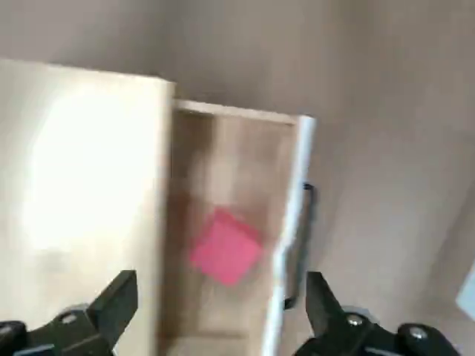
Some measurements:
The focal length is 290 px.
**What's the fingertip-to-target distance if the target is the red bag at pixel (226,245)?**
17 cm

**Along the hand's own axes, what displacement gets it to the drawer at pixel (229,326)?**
1 cm to the left, 23 cm down, 29 cm forward

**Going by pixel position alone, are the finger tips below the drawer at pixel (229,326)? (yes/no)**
No

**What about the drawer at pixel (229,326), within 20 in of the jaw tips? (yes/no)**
Yes

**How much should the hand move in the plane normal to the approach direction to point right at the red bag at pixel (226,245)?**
1 cm to the left, 4 cm down

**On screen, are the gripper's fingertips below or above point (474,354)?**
Above

